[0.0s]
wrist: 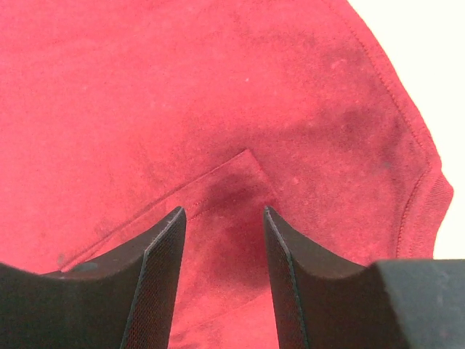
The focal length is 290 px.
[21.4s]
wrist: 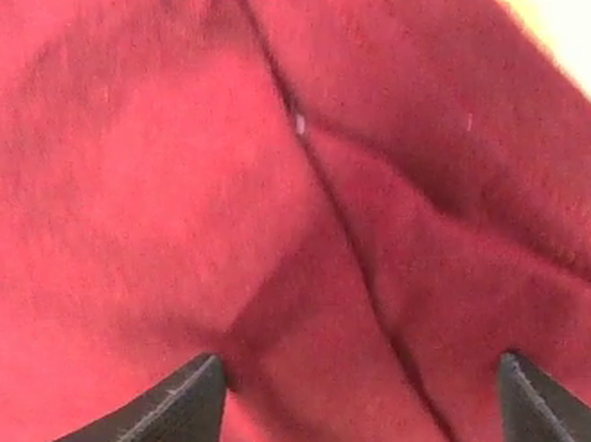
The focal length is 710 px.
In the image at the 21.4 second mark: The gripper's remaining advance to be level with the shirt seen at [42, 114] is 0.03 metres.
